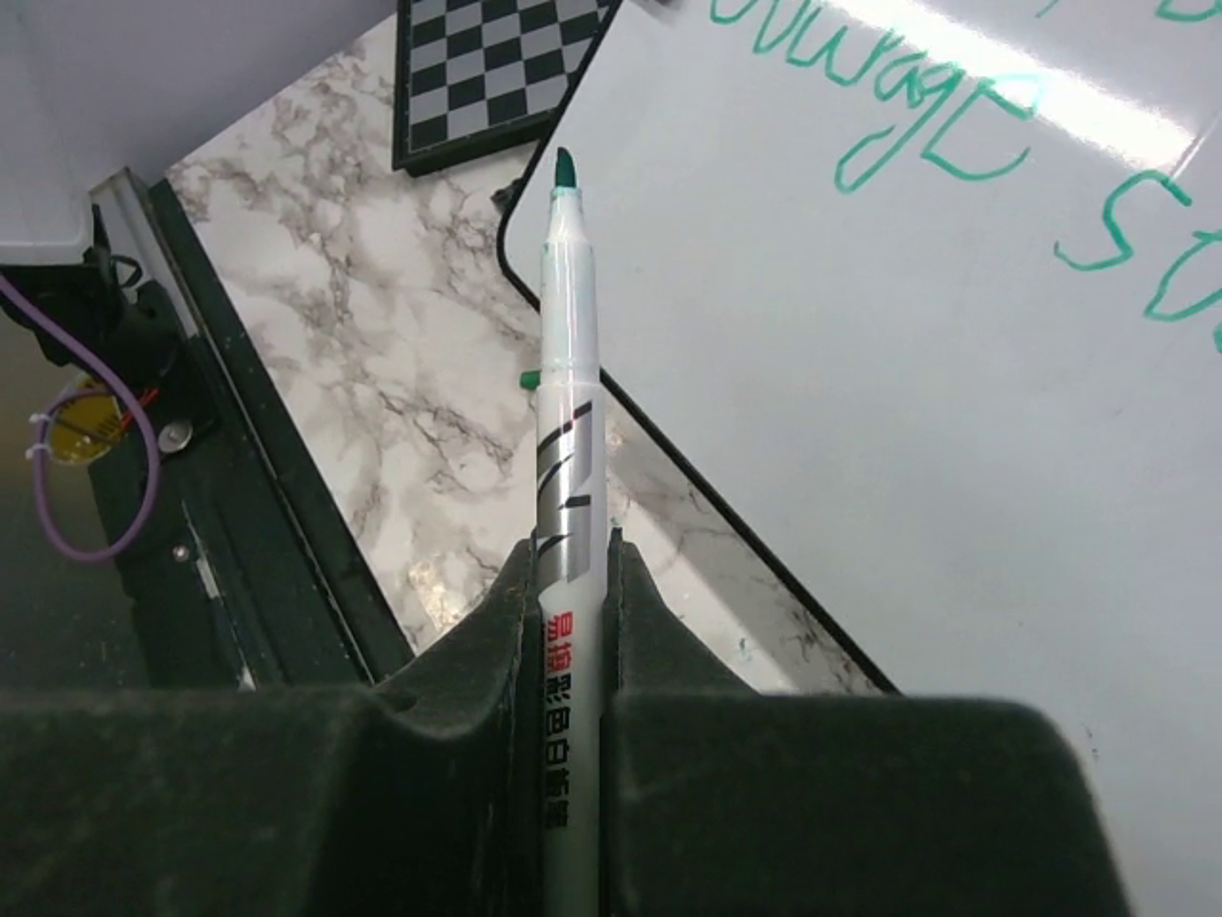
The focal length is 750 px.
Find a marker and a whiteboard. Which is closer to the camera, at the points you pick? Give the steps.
Marker: at (569, 533), depth ≈ 10.5 cm
Whiteboard: at (905, 237), depth ≈ 26.8 cm
Comparison: 10.5 < 26.8
Closer to the camera: marker
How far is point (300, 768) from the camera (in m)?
0.032
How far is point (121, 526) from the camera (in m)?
0.552
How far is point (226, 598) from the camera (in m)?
0.501
